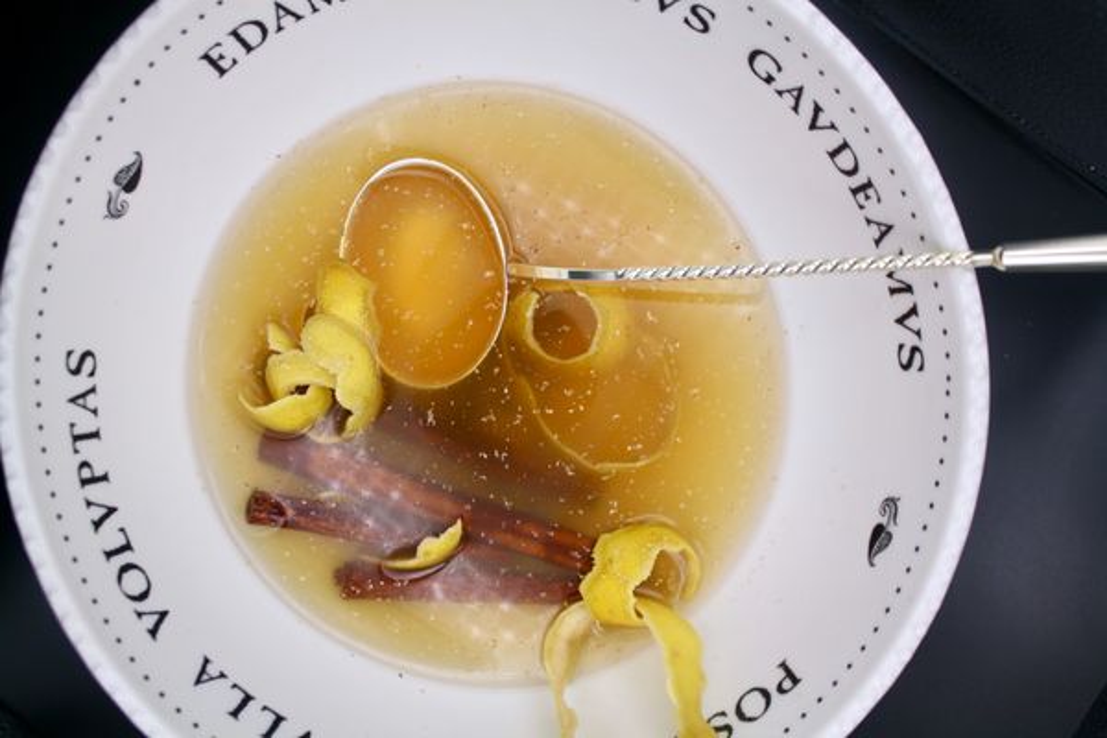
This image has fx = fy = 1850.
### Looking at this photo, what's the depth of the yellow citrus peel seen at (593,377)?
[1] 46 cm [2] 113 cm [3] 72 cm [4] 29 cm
[1] 46 cm

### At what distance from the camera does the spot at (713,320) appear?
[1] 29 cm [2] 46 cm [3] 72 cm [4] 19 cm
[2] 46 cm

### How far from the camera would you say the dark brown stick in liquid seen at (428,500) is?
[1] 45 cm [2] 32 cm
[1] 45 cm

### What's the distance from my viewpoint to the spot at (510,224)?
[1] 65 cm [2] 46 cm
[2] 46 cm

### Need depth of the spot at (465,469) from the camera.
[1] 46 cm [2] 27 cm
[1] 46 cm

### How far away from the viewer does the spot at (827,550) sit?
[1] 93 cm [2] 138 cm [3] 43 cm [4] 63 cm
[3] 43 cm

